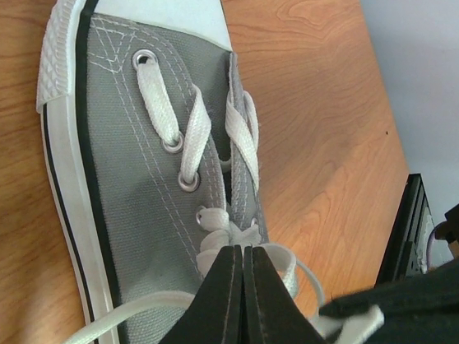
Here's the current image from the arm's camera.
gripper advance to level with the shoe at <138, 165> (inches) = 1.4
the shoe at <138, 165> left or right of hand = left
